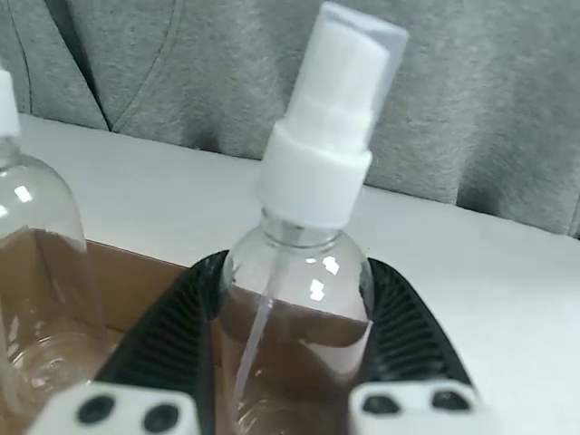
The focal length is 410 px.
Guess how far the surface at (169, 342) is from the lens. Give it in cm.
around 9.5cm
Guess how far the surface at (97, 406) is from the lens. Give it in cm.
around 7.5cm
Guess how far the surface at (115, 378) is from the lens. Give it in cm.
around 8.3cm
